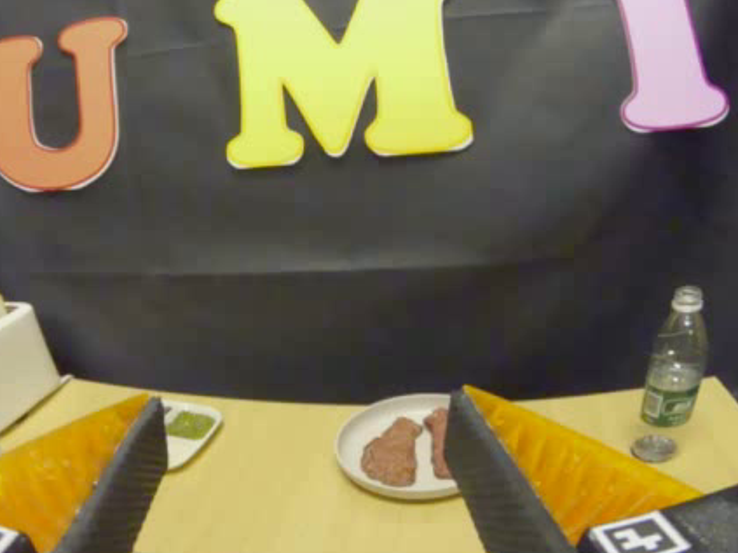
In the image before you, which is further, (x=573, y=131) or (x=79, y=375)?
(x=79, y=375)

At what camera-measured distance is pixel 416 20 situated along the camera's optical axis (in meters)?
0.70

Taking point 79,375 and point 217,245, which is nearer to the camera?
point 217,245

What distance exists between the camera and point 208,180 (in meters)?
0.79

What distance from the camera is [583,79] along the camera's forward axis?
689mm

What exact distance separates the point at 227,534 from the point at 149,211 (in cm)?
55.0

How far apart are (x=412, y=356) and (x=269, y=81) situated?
50.3cm

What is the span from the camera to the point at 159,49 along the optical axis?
2.415 ft

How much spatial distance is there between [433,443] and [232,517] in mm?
244

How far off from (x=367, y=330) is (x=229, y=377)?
240 millimetres

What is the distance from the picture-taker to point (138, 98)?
2.489ft

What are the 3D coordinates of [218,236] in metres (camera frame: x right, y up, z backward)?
(-0.221, 0.064, -0.803)

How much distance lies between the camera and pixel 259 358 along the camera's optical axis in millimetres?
846

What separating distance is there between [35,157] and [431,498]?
0.82 meters

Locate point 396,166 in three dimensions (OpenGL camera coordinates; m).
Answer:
(0.040, 0.171, -0.758)

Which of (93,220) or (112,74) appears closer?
(112,74)

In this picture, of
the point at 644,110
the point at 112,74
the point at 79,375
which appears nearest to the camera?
the point at 644,110

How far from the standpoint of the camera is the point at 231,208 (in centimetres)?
79.3

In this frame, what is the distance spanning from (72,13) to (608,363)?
41.88 inches

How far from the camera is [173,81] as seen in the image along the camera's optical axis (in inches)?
29.53

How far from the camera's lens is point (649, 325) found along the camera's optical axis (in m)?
0.78

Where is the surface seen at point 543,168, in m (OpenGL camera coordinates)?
(0.243, 0.160, -0.728)

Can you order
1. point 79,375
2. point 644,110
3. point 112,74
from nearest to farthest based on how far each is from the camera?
1. point 644,110
2. point 112,74
3. point 79,375
